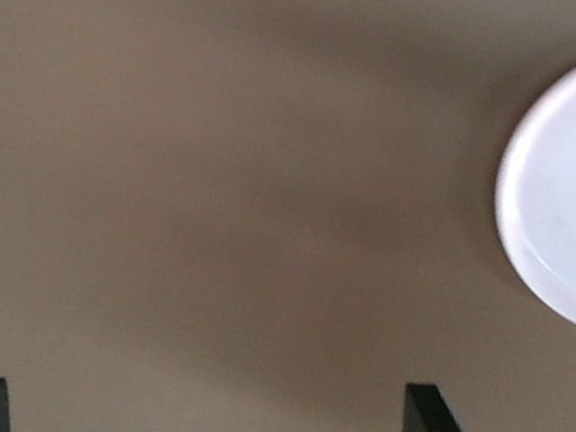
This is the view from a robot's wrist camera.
**Question:** Between pixel (120,295) and pixel (263,107), how far is it?
a: 10.6 cm
b: 6.2 cm
c: 31.0 cm
d: 18.1 cm
**Answer:** d: 18.1 cm

**Question:** How far does pixel (110,314) lie from the point of view of this shot?
a: 50.0 cm
b: 13.1 cm
c: 32.0 cm
d: 20.5 cm
**Answer:** a: 50.0 cm

**Question:** Which one is more distant from the lens: pixel (319,28) or pixel (488,335)?
a: pixel (319,28)
b: pixel (488,335)
**Answer:** b: pixel (488,335)

**Question:** Tell me the distance from the viewpoint to pixel (120,295).
a: 85.7 cm
b: 149.3 cm
c: 28.2 cm
d: 49.2 cm
**Answer:** d: 49.2 cm

